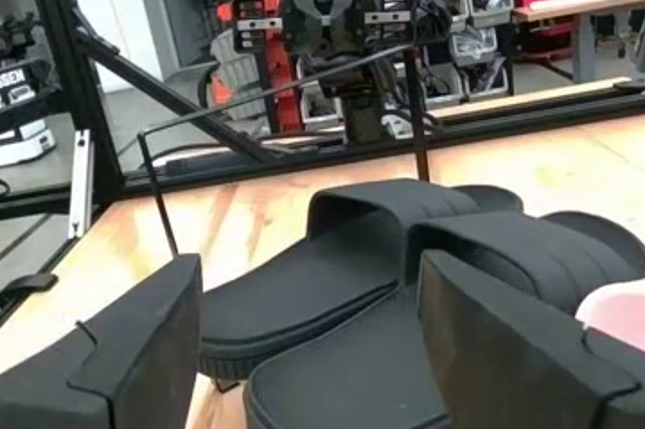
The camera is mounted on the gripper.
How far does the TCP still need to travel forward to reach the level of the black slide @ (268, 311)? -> Approximately 175 mm
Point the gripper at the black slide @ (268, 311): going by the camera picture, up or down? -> Down
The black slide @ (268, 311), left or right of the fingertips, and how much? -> Left 2 mm
